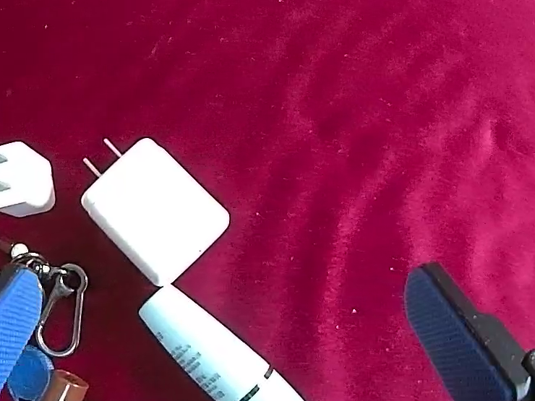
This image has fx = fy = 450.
1. The direction from the blue tag at column 27, row 382 to the small white plug at column 147, row 203 in the image: down or up?
up
2. For the blue tag at column 27, row 382, the stationary target, which direction must the small white plug at column 147, row 203 be moved horizontally in the image?
left
3. Hey, quick question: would the small white plug at column 147, row 203 be narrow enough for the gripper if the fingers open to 2.7 cm?
no
